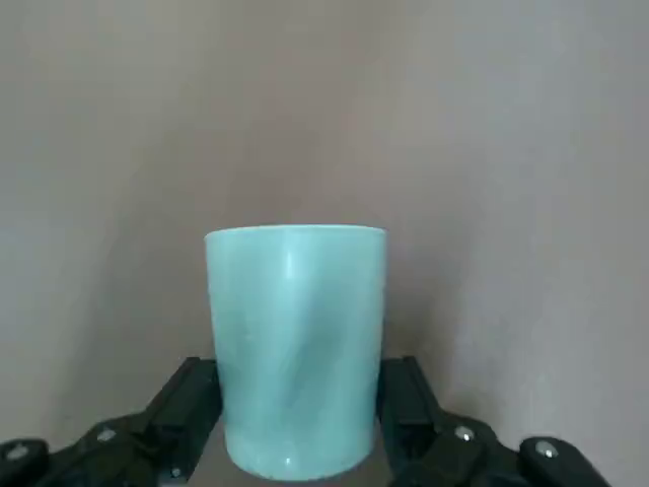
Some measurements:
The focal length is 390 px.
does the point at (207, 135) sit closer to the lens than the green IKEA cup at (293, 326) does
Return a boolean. false
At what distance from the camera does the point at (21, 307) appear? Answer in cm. 22.2 cm
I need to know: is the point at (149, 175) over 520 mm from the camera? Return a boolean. false
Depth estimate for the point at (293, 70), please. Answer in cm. 22.6 cm
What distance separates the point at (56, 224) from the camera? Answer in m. 0.231 m
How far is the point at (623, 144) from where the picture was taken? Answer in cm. 18.1 cm
